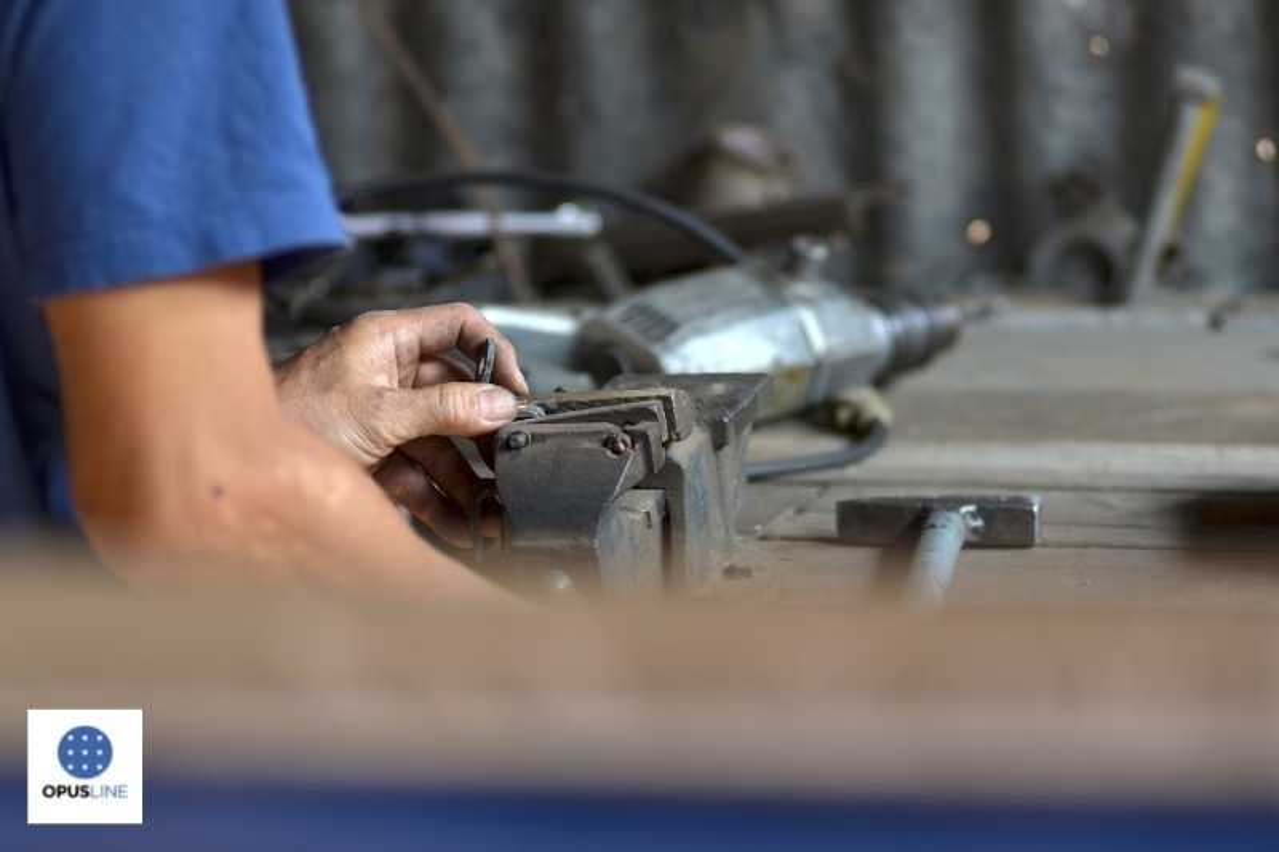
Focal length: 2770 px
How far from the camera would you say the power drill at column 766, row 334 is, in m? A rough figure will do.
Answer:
2.2 meters.
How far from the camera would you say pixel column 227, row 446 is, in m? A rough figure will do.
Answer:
1.3 meters.
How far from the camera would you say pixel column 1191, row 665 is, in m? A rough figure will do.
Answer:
1.1 meters.
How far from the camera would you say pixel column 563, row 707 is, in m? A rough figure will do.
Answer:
1.1 meters.
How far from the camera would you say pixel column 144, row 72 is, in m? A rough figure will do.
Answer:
1.3 meters.
